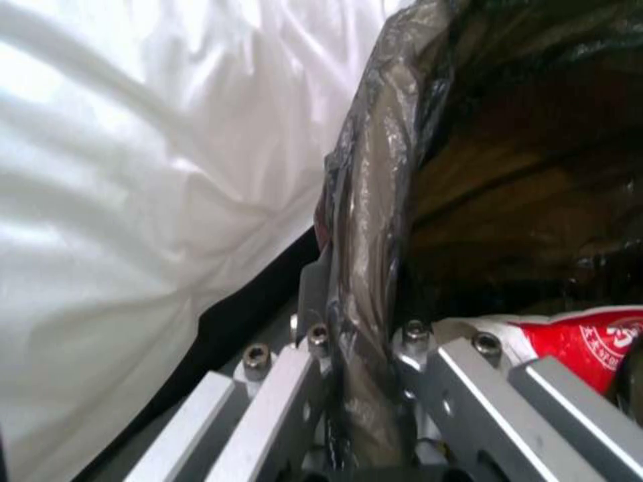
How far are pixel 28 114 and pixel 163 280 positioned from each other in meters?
0.12

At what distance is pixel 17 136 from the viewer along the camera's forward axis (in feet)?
0.65

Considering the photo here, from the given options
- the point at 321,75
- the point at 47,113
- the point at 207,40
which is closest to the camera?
the point at 47,113

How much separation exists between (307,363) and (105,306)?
220 mm

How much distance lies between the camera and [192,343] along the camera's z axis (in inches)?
13.18

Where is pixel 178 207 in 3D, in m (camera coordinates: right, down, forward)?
(-0.109, -0.022, 0.256)

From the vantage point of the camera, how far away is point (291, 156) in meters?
0.30

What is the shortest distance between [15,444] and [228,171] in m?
0.21

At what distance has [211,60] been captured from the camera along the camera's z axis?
248 millimetres

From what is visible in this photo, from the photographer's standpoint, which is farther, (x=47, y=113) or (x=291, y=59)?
(x=291, y=59)

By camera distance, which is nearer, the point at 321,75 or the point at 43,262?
the point at 43,262

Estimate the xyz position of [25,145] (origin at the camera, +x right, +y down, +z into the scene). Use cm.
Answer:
(-17.9, -4.6, 20.0)

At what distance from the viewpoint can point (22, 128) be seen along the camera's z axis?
0.20 metres

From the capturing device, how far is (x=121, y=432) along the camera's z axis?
30.6 centimetres

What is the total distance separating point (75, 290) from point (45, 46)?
0.12m

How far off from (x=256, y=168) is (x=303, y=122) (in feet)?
0.17

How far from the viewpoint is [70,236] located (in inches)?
8.63

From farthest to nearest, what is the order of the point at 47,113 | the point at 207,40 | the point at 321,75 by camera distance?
the point at 321,75 > the point at 207,40 > the point at 47,113

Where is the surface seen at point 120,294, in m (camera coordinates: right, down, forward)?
(-0.149, 0.028, 0.247)

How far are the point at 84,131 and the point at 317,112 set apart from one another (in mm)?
179

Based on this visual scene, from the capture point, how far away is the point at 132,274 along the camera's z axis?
24.9 cm

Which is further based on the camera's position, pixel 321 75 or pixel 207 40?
pixel 321 75

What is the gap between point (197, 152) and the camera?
254mm
